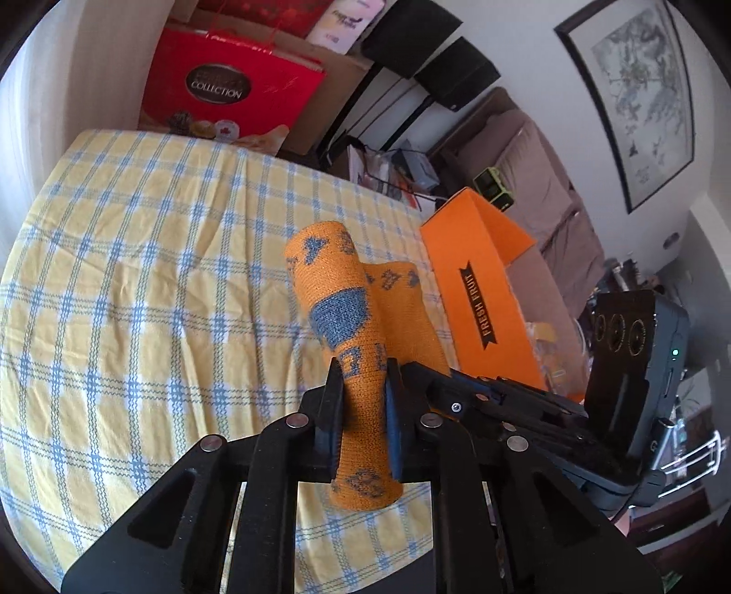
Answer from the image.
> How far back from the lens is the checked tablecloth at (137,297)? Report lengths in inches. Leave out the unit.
5.5
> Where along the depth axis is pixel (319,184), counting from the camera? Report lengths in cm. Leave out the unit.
29.7
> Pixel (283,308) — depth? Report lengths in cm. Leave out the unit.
20.4
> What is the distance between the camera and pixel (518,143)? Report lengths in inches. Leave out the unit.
30.4
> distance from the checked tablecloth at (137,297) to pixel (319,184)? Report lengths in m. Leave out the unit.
0.223
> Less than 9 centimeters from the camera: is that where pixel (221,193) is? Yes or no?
no
